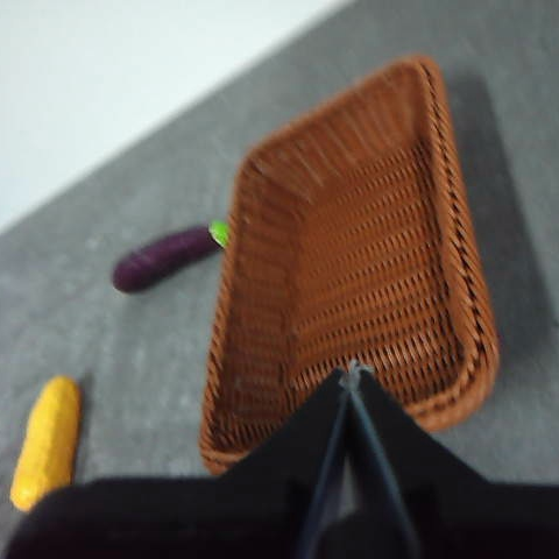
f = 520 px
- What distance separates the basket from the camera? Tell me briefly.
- The basket appears at a camera distance of 0.396m.
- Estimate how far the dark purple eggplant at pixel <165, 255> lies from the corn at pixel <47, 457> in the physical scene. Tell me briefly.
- From the corn at pixel <47, 457> to the dark purple eggplant at pixel <165, 255> it is 0.204m.
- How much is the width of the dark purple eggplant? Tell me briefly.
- From the image, the width of the dark purple eggplant is estimated at 0.036m.
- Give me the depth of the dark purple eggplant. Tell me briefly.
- The dark purple eggplant sits 0.519m from the camera.
